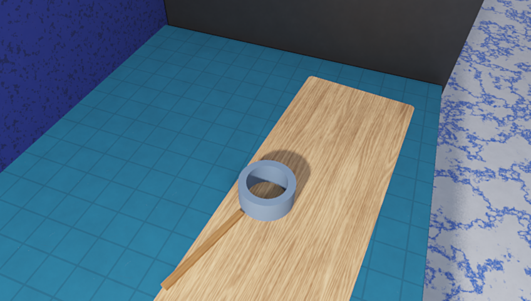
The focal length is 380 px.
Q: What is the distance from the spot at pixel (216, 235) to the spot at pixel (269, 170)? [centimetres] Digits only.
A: 15.6
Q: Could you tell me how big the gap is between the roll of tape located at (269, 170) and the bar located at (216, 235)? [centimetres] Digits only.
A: 0.5
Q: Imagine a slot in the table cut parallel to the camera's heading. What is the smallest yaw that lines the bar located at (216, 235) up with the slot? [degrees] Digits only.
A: 38
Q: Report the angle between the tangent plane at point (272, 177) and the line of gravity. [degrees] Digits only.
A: 0
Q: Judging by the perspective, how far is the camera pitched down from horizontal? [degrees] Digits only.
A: 47
